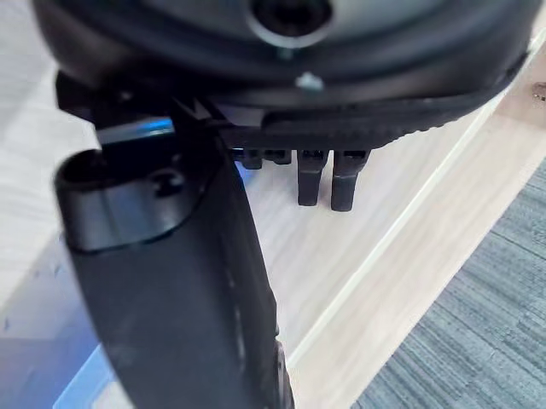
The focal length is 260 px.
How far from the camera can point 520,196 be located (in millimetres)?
523

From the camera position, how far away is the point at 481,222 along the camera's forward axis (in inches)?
19.89

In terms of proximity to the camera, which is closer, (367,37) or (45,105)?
(367,37)

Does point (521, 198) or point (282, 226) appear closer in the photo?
point (282, 226)

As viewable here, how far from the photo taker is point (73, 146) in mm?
342

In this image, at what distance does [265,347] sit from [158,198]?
0.143 feet

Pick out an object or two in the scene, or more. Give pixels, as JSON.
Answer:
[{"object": "folder", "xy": [51, 357]}]

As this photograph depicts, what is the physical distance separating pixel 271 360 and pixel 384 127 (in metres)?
0.062

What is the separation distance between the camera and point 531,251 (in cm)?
49.2

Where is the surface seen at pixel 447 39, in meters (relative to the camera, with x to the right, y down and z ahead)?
(0.028, -0.028, 0.041)

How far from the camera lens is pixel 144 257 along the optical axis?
0.147 feet

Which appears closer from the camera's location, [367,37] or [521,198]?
[367,37]

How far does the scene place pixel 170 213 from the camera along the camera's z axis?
0.142 ft

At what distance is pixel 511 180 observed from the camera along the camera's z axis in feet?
1.647

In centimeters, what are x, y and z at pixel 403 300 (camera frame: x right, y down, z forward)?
(25.8, 18.7, 52.6)

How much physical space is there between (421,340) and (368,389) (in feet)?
0.496

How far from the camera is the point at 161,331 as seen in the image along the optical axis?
0.158 ft

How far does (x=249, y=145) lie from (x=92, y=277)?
0.138 ft
